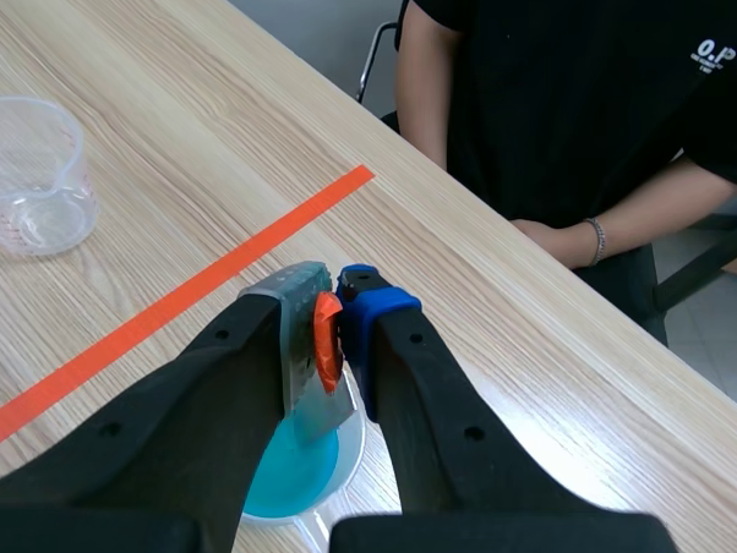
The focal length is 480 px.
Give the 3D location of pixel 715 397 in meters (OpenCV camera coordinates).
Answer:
(0.313, 0.109, 0.421)

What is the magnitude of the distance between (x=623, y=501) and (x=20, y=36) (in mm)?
703

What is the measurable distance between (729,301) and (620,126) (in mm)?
1343

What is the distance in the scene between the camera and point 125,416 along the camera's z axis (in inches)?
2.62

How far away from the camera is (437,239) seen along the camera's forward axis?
454 mm

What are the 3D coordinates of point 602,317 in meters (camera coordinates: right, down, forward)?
(0.220, 0.038, 0.442)

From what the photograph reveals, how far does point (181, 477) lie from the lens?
72 millimetres

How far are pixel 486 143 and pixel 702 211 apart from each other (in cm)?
30.2

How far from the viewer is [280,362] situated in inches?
4.27

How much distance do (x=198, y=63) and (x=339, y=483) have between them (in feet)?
1.48

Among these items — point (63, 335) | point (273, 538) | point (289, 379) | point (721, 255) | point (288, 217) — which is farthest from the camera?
point (721, 255)

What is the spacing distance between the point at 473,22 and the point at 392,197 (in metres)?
0.29

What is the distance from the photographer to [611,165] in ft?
1.93

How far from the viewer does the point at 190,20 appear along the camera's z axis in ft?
1.80

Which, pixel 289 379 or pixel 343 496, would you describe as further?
pixel 343 496

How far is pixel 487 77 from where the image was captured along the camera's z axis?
59.0cm

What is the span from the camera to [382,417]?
0.335ft

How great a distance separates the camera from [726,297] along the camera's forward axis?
60.28 inches

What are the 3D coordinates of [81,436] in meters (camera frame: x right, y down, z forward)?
(-0.037, 0.021, 0.063)

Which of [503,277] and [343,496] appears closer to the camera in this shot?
[343,496]

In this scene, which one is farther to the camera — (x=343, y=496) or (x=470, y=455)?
(x=343, y=496)

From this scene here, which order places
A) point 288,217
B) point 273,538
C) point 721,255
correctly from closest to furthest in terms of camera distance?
point 273,538
point 288,217
point 721,255

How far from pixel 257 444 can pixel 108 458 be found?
1.71 inches
